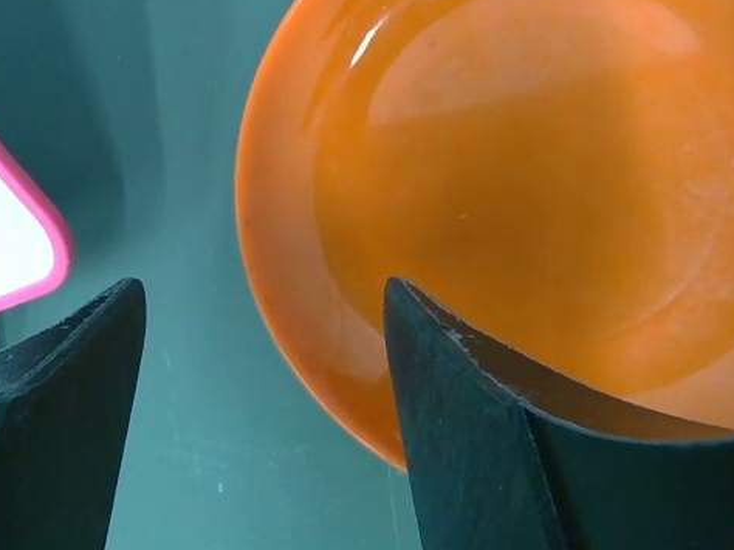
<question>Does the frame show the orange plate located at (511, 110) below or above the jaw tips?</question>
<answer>Above</answer>
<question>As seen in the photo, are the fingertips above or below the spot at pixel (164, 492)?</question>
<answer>Above</answer>
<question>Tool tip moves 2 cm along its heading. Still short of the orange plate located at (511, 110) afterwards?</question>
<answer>Yes</answer>
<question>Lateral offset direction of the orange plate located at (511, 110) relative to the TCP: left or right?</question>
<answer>Right</answer>
